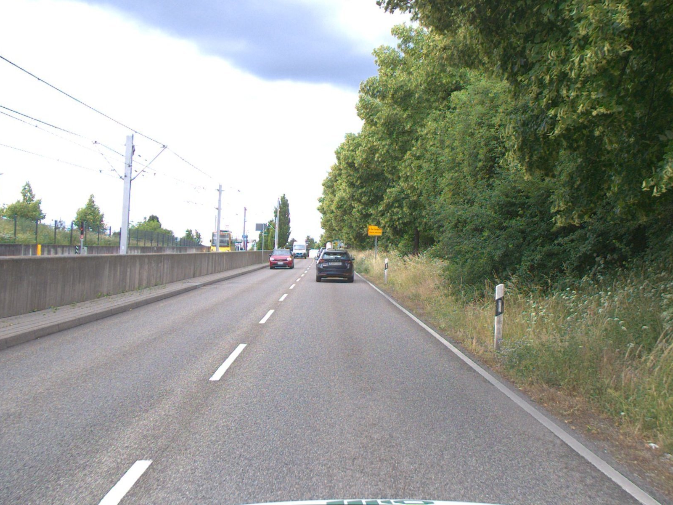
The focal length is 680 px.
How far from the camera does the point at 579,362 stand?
7.69 metres

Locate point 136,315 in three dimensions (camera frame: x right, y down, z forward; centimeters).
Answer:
(-458, 137, 1558)

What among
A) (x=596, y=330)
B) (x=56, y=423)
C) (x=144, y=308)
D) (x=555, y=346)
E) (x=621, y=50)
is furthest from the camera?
(x=144, y=308)

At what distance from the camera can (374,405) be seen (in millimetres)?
6896

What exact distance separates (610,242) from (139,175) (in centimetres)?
2619

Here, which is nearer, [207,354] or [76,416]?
[76,416]

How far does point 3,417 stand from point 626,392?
608 centimetres

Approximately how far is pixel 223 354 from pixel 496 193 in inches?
342

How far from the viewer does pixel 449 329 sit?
43.8ft

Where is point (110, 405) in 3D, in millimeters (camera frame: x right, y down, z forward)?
(-2222, 1437, 6718)

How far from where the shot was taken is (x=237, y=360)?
31.2ft

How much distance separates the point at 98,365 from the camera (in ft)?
29.4

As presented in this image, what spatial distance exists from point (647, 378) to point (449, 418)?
1.90 m

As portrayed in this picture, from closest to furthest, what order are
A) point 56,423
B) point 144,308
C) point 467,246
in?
point 56,423, point 467,246, point 144,308

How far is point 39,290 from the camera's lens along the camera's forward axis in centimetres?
1357

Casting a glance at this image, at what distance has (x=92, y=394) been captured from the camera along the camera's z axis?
7204mm

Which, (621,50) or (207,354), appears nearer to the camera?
(621,50)

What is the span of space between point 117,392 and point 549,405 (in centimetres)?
457

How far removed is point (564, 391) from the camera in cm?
768

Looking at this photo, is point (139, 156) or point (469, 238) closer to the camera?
point (469, 238)

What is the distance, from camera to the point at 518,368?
866 centimetres

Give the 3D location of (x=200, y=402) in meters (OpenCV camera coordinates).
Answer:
(-1.37, 1.44, 6.87)

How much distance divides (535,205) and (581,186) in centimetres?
762
